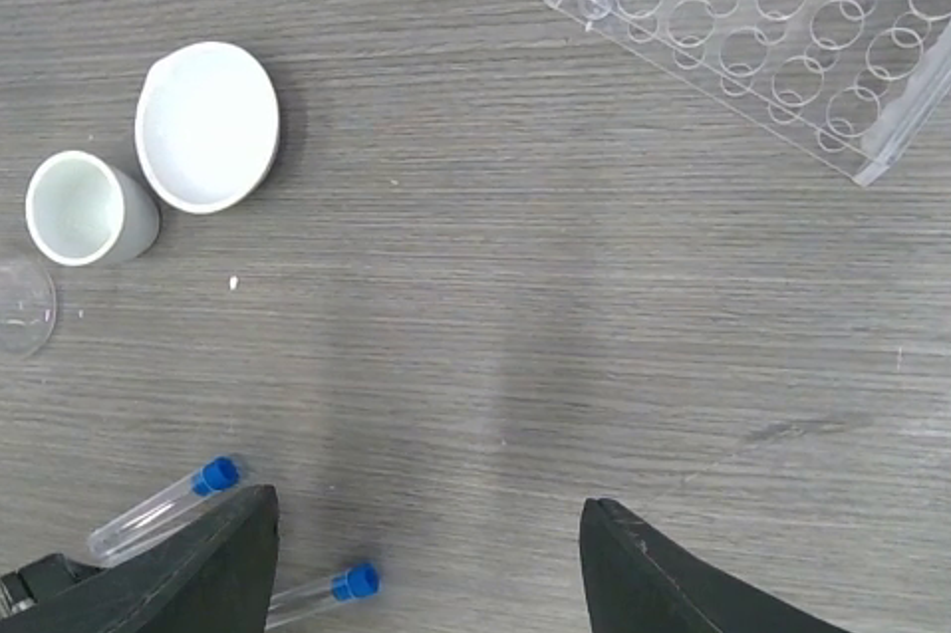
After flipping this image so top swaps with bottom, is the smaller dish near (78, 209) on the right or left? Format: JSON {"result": "left"}
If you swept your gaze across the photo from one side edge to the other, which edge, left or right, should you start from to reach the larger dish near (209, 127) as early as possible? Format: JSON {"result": "left"}
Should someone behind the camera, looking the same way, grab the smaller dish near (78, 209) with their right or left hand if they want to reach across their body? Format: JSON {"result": "right"}
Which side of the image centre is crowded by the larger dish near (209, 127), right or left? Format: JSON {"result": "left"}
